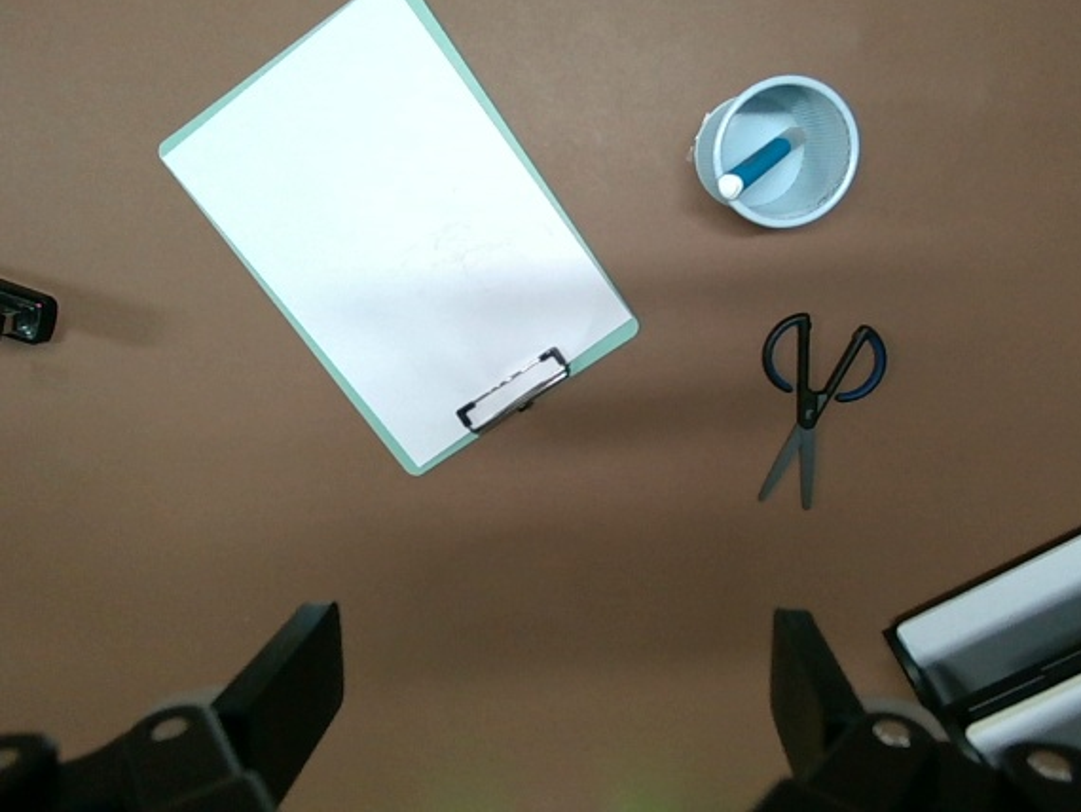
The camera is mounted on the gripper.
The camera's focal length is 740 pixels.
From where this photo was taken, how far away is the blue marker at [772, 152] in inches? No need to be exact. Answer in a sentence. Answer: The depth at the blue marker at [772, 152] is 19 in.
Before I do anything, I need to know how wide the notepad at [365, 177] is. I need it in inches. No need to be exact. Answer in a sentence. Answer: The notepad at [365, 177] has a width of 11 in.
